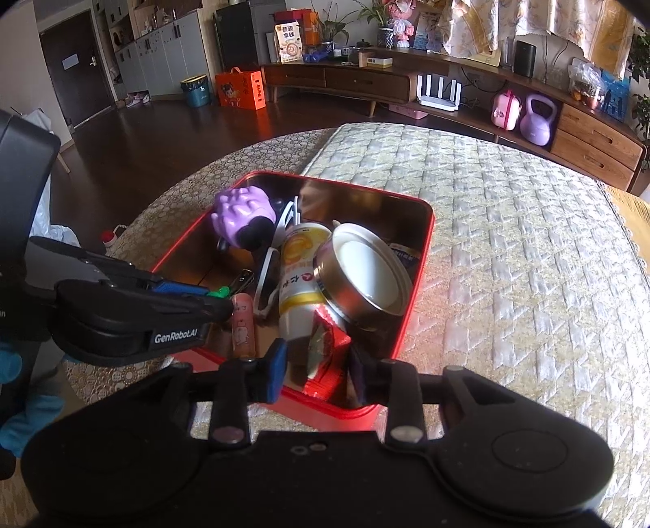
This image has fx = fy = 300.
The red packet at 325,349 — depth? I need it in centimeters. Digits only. 14.1
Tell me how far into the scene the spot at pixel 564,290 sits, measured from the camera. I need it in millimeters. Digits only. 234
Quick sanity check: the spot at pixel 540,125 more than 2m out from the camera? No.
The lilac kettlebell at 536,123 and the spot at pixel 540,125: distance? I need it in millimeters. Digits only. 23
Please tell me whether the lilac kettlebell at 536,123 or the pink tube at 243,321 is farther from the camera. lilac kettlebell
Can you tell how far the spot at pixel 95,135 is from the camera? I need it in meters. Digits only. 2.611
